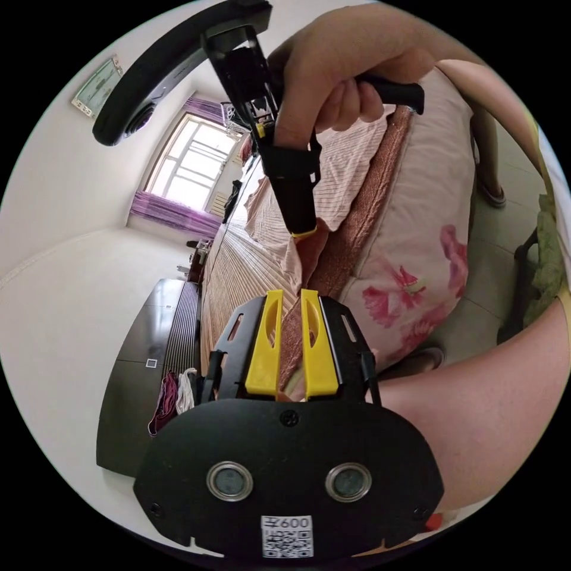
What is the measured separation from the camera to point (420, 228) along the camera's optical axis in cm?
16.0

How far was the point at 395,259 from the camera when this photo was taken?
0.174 m

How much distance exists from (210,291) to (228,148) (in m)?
4.670

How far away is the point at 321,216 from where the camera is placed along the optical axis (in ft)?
0.881

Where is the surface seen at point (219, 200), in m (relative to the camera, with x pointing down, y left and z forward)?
(-2.482, 1.920, 4.096)

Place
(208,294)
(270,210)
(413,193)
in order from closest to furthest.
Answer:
(413,193) → (270,210) → (208,294)

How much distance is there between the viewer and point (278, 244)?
38.6 cm

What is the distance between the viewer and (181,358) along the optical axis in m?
1.160

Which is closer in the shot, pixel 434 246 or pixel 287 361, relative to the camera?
pixel 434 246

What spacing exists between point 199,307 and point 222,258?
48.19 inches

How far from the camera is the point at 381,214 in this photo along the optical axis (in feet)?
0.586

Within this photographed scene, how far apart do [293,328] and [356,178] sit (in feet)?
0.829

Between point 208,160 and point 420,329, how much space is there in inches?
212.89

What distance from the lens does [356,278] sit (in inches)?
7.77

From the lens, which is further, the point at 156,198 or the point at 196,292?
the point at 156,198

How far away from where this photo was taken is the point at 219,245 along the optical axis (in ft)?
4.164

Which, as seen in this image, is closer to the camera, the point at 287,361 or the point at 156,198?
the point at 287,361

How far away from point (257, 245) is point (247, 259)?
0.076 metres

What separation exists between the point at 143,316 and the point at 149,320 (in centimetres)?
11.1

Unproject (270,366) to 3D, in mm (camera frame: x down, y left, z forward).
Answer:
(35, 8, 72)

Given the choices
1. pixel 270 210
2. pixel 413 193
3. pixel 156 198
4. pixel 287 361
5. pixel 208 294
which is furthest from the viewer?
pixel 156 198

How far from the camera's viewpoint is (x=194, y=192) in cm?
375.7

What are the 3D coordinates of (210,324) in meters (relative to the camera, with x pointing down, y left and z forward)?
(0.188, 0.419, 0.840)
